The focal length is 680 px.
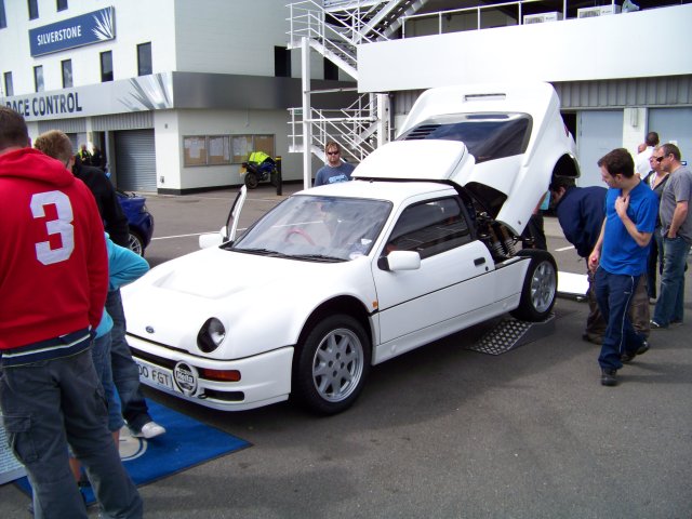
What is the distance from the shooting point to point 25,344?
2.55 m

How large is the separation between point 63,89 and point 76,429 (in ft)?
97.6

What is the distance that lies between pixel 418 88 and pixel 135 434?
1440cm

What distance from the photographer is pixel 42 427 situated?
8.62 feet

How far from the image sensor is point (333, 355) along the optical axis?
15.3 feet

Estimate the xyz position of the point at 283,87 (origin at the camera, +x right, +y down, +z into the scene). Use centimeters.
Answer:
(-240, -667, 2642)

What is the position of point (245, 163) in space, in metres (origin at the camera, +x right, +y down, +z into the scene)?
(-3.73, -3.57, 25.45)

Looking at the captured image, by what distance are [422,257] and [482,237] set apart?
107 centimetres

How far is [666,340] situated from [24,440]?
18.7 feet

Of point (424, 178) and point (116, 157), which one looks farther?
point (116, 157)

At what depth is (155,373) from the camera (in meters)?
4.51

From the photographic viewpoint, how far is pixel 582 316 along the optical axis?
727cm

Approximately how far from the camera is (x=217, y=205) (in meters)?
20.5

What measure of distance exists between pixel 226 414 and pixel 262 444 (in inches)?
22.6

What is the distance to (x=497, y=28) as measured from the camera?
51.4 feet

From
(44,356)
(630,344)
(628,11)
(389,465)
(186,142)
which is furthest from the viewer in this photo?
(186,142)

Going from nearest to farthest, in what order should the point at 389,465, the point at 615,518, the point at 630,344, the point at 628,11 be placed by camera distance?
the point at 615,518 → the point at 389,465 → the point at 630,344 → the point at 628,11

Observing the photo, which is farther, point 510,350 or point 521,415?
point 510,350

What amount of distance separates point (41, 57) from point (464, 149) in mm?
29757

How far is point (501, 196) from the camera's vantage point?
6.48 m

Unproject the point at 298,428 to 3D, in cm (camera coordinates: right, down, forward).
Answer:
(-31, 112, 452)

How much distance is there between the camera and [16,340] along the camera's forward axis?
254 centimetres

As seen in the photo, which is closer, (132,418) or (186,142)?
(132,418)
